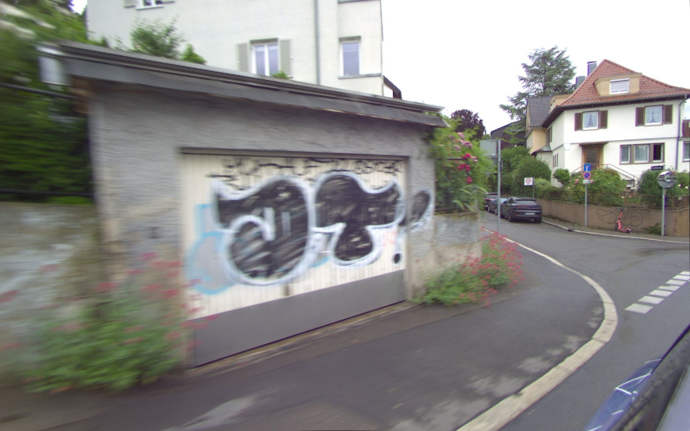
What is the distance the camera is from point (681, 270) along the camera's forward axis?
8196 mm

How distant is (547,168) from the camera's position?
29601mm

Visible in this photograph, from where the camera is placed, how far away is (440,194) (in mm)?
6572

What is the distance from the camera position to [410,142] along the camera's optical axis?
5.50 metres

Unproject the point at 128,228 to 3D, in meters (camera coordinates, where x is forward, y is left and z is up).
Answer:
(3.19, 1.90, -0.14)

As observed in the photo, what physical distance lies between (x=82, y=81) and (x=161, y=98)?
609 millimetres

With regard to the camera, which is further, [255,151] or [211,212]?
[255,151]

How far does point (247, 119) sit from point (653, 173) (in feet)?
75.5

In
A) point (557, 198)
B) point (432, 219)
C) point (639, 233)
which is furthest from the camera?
point (557, 198)

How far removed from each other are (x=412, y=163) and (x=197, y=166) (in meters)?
3.21

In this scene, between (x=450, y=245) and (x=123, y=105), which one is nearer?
(x=123, y=105)

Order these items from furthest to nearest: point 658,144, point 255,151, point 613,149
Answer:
point 658,144
point 613,149
point 255,151

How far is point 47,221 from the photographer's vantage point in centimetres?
295

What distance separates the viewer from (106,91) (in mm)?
3040

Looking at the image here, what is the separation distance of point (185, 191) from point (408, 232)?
3415 mm

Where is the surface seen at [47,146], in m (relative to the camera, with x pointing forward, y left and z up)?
(3.09, 2.54, 0.55)

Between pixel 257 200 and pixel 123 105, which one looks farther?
pixel 257 200

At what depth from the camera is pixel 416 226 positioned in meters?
5.66

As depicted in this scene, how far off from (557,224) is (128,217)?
2422cm

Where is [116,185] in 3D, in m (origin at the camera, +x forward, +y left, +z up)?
(3.13, 1.96, 0.22)

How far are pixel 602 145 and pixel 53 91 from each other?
116 feet

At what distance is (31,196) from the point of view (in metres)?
3.10

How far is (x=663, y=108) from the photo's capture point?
27132mm
